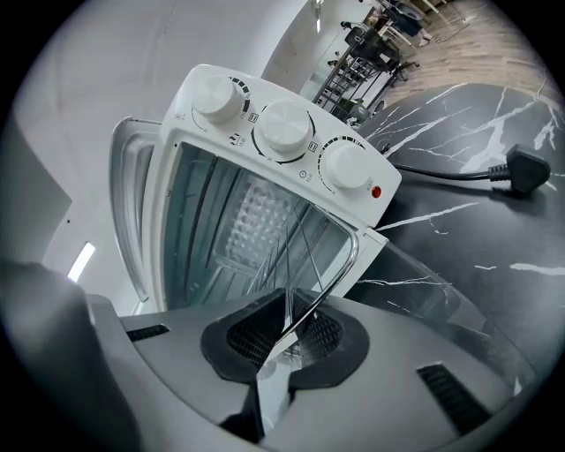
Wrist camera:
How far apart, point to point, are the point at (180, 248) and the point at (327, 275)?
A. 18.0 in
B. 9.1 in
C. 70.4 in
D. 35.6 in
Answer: B.
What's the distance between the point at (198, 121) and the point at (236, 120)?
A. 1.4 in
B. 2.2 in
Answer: A.
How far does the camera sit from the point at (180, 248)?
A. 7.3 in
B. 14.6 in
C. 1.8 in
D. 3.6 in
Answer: A.
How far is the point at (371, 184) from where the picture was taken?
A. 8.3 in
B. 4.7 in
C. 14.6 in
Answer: B.
